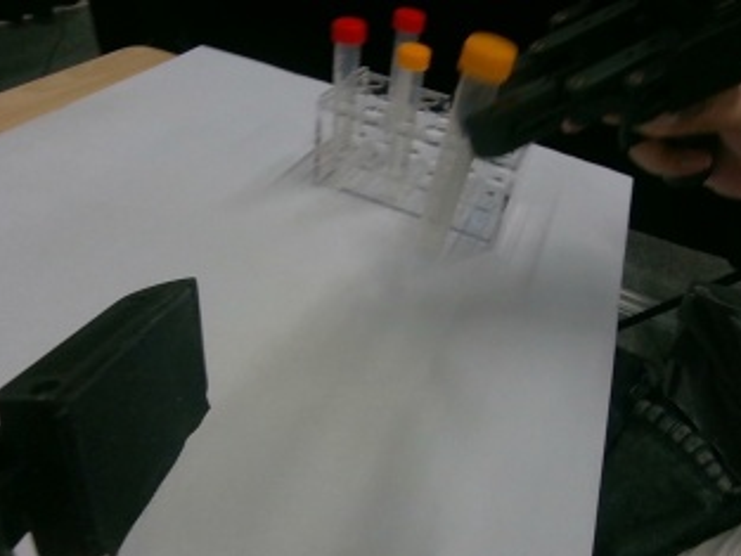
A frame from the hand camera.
Judging by eye, the orange cap @ (491, 50) is 20.2 cm from the camera.
The physical width of the orange cap @ (491, 50) comes out to 2.1 cm.
